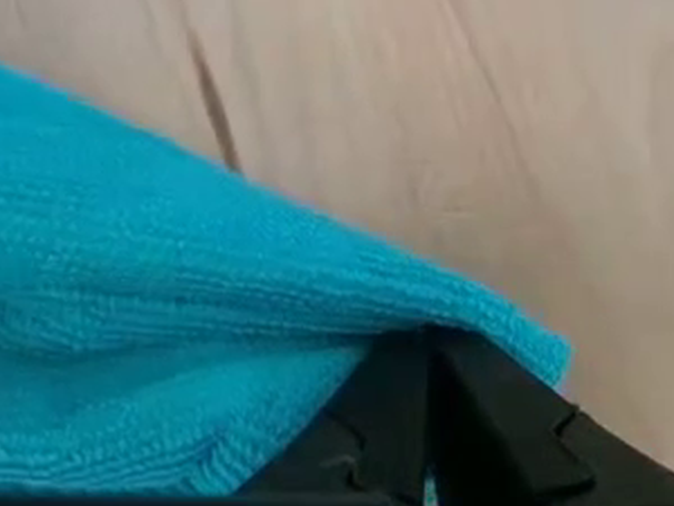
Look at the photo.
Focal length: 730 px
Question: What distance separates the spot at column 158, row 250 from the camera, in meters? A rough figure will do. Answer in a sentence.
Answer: The estimated depth of the spot at column 158, row 250 from the camera is 0.11 m.

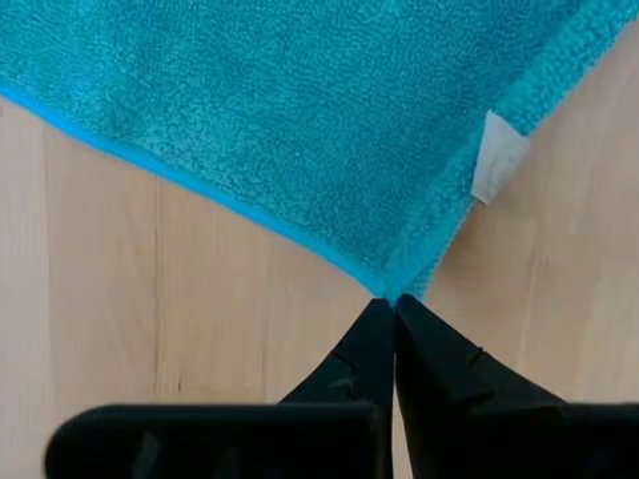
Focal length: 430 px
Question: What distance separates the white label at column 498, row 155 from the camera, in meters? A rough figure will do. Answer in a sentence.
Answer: The estimated depth of the white label at column 498, row 155 from the camera is 0.13 m.

